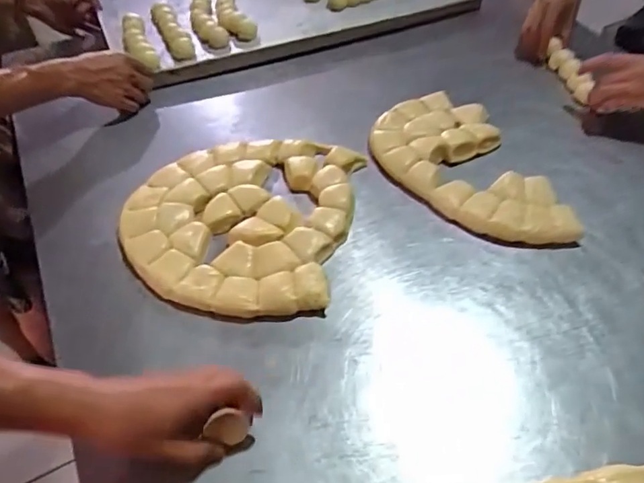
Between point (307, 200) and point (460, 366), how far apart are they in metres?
0.319

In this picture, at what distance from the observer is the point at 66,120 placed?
2.632 feet

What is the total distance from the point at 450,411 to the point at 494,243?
237 millimetres

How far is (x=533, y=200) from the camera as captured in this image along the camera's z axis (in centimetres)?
67.9

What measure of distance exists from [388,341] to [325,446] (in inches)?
5.30

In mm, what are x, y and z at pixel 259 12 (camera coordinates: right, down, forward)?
(-125, -458, 1048)

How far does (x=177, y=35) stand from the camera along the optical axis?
3.113 ft

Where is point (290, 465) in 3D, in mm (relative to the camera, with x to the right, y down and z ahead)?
(-30, 212, 498)

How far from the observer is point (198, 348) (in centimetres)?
58.4

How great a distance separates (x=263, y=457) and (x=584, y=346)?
14.42 inches

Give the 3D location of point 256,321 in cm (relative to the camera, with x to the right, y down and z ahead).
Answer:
(-7.4, 9.1, 59.6)

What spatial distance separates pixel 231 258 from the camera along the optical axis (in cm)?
63.4

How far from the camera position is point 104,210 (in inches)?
27.21

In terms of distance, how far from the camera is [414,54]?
0.957 meters

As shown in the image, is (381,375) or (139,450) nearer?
(139,450)

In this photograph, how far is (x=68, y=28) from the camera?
3.387 feet

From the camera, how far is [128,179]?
733 mm

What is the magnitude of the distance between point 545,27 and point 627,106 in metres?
0.199

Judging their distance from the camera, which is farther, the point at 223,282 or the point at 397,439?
the point at 223,282

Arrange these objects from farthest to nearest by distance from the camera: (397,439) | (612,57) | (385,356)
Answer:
(612,57), (385,356), (397,439)

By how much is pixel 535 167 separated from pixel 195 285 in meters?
0.492

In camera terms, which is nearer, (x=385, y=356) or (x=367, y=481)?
(x=367, y=481)

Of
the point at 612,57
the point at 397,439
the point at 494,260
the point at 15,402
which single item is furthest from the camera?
the point at 612,57
